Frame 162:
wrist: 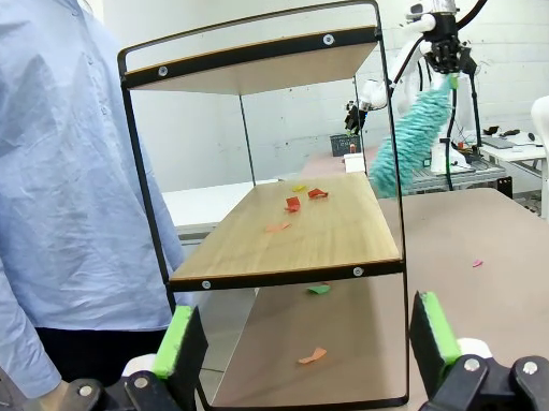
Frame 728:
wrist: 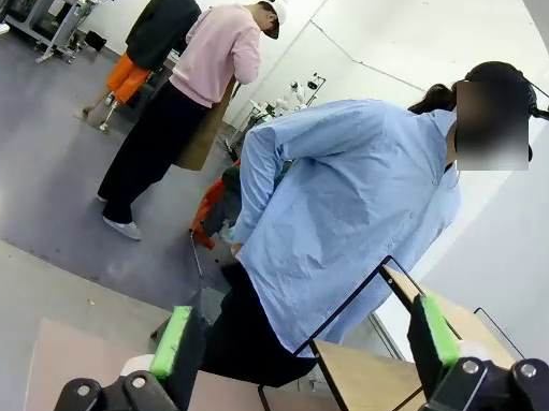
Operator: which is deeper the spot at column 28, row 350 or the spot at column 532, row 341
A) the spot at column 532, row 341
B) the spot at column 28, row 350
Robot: A
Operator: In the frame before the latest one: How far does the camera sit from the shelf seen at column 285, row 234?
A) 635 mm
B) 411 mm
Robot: B
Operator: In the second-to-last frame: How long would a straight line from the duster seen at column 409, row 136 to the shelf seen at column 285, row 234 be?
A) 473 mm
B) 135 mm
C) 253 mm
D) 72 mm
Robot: A
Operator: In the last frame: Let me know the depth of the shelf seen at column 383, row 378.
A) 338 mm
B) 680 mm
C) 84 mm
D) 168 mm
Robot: B
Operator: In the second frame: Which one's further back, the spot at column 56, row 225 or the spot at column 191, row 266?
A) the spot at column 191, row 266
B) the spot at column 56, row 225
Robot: A
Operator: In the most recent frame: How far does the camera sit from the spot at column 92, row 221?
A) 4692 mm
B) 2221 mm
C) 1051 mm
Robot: B
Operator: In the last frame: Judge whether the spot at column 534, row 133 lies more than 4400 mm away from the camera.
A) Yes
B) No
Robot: B
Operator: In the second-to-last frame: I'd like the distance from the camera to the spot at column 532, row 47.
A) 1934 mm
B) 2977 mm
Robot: B
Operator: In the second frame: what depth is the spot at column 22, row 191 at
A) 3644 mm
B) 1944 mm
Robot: B
